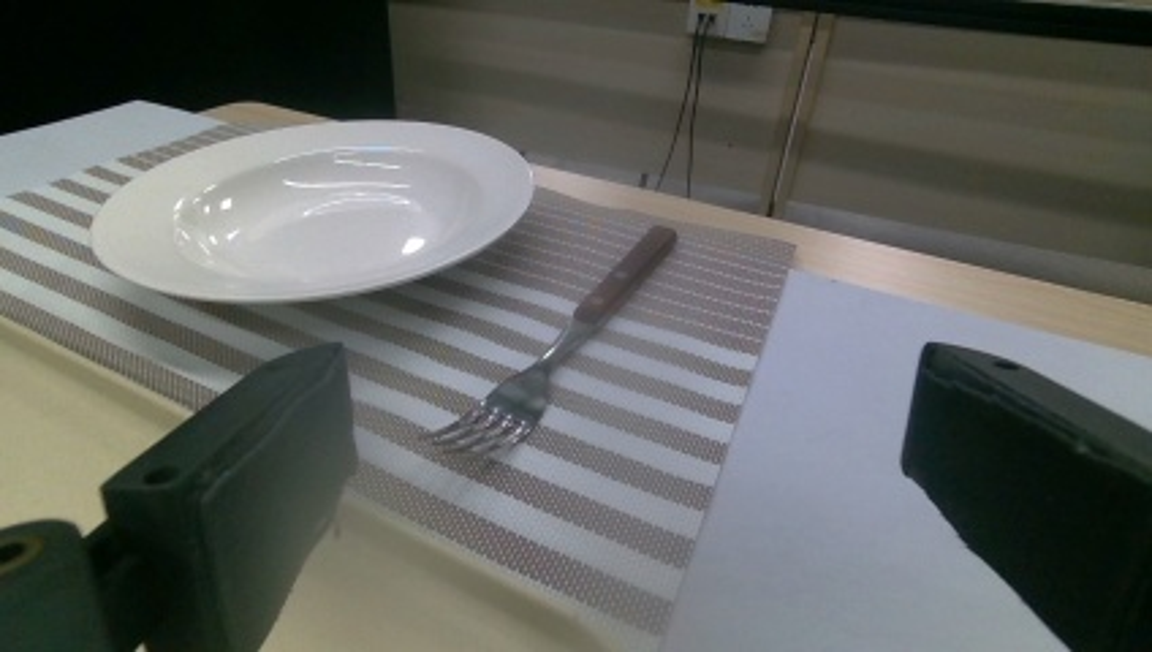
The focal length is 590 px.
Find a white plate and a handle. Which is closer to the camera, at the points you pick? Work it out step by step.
White plate: at (319, 210), depth ≈ 34.9 cm
Handle: at (634, 267), depth ≈ 30.1 cm
Depths: 30.1 < 34.9
Closer to the camera: handle
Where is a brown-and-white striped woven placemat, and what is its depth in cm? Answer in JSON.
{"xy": [582, 509], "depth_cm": 19.4}
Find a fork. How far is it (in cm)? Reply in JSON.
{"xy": [498, 422], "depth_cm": 22.4}
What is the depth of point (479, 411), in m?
0.228
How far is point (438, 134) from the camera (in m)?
0.377
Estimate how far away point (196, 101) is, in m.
0.859
